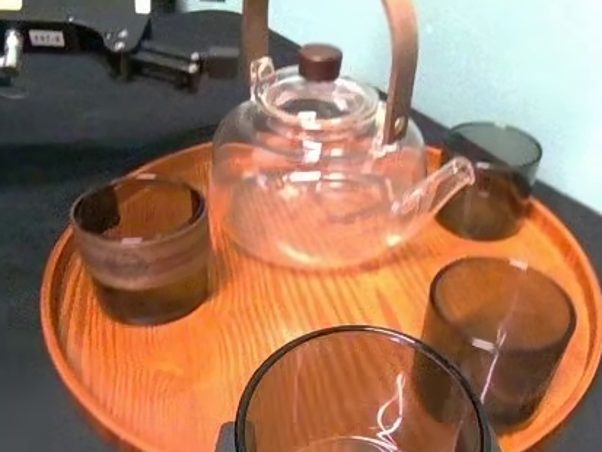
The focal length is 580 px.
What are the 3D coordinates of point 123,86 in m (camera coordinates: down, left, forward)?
(-0.144, 0.184, 0.619)

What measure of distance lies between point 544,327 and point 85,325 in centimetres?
24.0

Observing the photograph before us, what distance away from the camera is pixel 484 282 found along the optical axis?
0.280 metres

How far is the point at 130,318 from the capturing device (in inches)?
12.40

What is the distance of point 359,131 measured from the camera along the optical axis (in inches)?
13.11

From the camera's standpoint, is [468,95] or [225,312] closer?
[225,312]

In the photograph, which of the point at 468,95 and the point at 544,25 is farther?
the point at 468,95

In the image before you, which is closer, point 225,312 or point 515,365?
point 515,365

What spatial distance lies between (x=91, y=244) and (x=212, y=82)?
0.380 metres

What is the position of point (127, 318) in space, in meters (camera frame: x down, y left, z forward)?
(0.051, 0.094, 0.315)

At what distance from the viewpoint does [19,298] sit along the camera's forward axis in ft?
1.134

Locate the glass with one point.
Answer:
[362,426]

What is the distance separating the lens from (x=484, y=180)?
0.367 m

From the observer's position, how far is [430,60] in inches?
22.12

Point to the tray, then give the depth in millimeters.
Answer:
(302, 302), 340 millimeters

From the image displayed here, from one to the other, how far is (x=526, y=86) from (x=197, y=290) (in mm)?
322

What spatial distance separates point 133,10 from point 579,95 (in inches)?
12.63

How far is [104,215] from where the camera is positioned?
0.336m

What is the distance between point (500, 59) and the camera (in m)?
0.488
